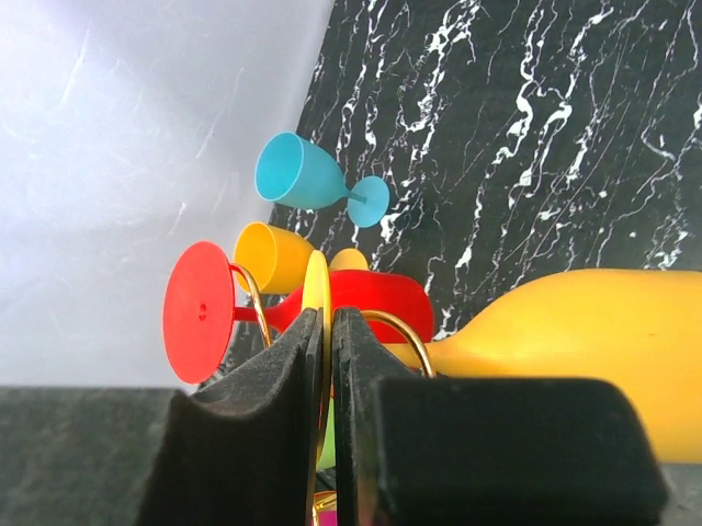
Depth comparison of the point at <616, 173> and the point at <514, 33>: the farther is the point at <514, 33>.
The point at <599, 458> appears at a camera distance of 0.030 meters.
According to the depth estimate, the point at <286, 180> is 0.538 meters from the camera.
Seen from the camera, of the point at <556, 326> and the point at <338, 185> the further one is the point at <338, 185>.
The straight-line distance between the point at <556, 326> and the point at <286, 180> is 0.436 meters.
